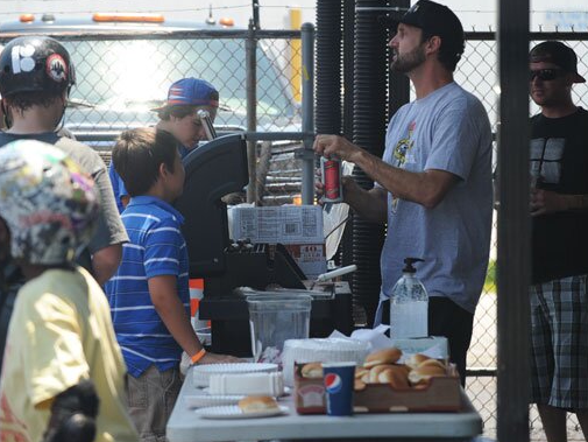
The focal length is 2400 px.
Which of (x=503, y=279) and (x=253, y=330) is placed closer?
(x=503, y=279)

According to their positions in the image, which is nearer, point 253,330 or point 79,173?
point 79,173

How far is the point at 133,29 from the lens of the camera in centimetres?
1918

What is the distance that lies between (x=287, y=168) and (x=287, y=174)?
10 cm

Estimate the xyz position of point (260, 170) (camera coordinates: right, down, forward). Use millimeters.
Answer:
(-244, -361, 17295)

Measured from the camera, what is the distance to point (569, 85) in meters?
11.4

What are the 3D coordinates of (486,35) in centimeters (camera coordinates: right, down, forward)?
(110, -106, 1372)

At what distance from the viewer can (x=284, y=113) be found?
18.4 meters

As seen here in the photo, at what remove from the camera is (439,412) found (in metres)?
6.13

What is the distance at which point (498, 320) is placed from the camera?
18.6 feet

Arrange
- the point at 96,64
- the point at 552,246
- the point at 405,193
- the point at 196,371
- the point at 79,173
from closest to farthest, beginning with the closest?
1. the point at 79,173
2. the point at 196,371
3. the point at 405,193
4. the point at 552,246
5. the point at 96,64

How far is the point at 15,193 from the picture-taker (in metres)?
5.13

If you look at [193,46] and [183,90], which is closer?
[183,90]

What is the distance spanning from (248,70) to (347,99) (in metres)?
1.83

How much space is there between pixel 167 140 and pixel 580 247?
3.10 m

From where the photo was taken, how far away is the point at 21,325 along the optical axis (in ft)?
17.0

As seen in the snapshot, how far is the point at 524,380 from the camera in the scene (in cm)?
567

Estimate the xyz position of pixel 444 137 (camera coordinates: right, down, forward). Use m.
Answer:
(0.57, -0.32, 9.10)

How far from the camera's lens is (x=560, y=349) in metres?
11.2

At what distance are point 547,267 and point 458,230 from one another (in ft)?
7.27

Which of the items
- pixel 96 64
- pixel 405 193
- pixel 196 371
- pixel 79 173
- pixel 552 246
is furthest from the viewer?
pixel 96 64

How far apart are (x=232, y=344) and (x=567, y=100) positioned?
324 cm

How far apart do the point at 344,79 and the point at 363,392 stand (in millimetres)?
7379
